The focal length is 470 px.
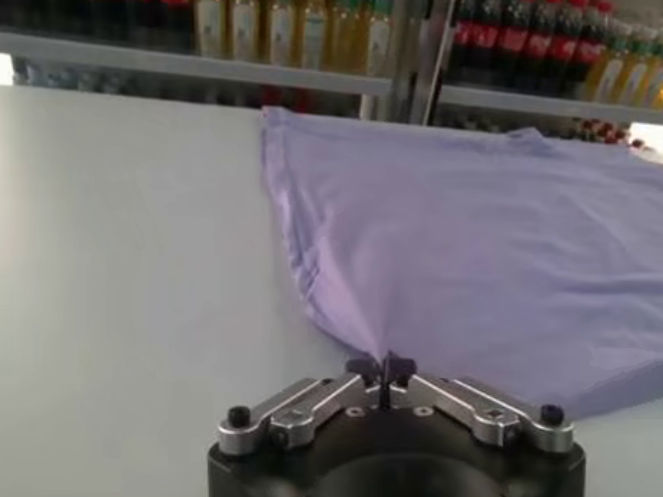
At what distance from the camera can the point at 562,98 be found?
1.18m

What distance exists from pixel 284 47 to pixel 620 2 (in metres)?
1.12

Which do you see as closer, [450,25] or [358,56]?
[450,25]

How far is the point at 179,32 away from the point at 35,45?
271 millimetres

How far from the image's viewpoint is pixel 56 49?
938mm

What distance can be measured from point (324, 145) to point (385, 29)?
66.0 cm

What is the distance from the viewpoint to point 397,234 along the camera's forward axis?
37.2 cm

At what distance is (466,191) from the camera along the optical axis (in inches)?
18.07

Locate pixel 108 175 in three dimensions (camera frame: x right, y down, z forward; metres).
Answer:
(-0.179, -0.059, 0.387)

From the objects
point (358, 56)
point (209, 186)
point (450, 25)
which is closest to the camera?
point (209, 186)

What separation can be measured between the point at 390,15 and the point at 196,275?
917 mm

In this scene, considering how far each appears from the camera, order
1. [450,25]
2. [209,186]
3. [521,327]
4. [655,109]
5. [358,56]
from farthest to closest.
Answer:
[655,109]
[358,56]
[450,25]
[209,186]
[521,327]

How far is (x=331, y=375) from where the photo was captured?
0.839 feet

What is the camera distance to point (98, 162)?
1.320 ft

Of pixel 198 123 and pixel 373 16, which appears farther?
pixel 373 16

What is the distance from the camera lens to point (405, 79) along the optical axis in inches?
40.37

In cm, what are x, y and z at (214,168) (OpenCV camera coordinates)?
(-10.4, -7.1, 42.5)

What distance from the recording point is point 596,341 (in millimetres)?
292

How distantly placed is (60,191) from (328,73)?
78.2 cm

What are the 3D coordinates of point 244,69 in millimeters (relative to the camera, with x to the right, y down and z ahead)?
(-183, -377, 1006)

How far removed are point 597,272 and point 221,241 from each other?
0.948 feet

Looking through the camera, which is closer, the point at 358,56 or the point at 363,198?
the point at 363,198

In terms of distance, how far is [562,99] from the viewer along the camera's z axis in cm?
115.3
